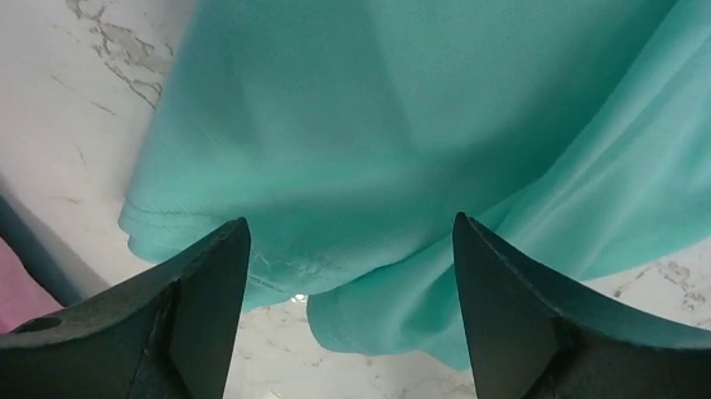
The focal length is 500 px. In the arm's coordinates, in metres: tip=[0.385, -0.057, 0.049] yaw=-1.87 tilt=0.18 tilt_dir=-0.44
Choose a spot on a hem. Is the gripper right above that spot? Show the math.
Hem: at (323, 281)
Where the gripper would land: (346, 165)
Gap right in the picture ≈ -0.010 m
Gap up in the picture ≈ -0.049 m
Picture right, in the arm's axes = (cos(yaw), sin(yaw)) = (cos(-1.87), sin(-1.87)) = (-0.295, -0.956)
Picture up, in the arm's axes = (-sin(yaw), cos(yaw)) = (0.956, -0.295)
Move = gap right × picture right + gap up × picture up = -0.010 × (-0.295, -0.956) + (-0.049) × (0.956, -0.295) = (-0.044, 0.024) m
Goal = tip + move = (0.385, -0.057) + (-0.044, 0.024) = (0.341, -0.033) m
Distance to move = √((-0.044)² + 0.024²) = 0.050 m
Lined up (within 0.02 m)? 0.050 ≥ 0.02, so no
